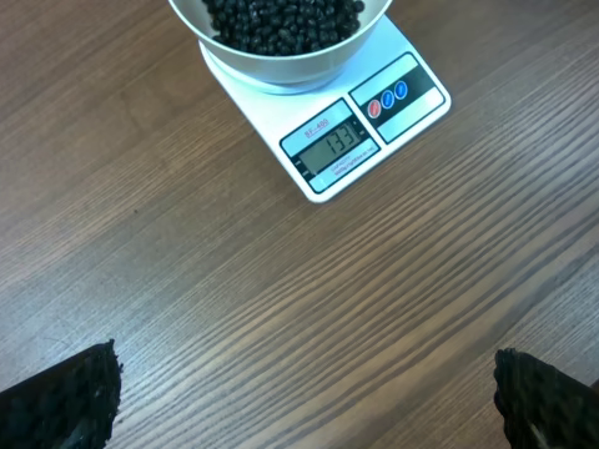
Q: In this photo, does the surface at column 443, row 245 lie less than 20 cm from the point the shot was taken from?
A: No.
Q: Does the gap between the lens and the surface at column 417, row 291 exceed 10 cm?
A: Yes.
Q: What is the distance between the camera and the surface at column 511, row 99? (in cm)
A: 35
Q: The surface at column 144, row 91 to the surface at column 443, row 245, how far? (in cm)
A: 30
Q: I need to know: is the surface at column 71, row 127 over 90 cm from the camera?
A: No.
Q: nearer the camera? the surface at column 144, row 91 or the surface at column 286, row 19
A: surface at column 286, row 19
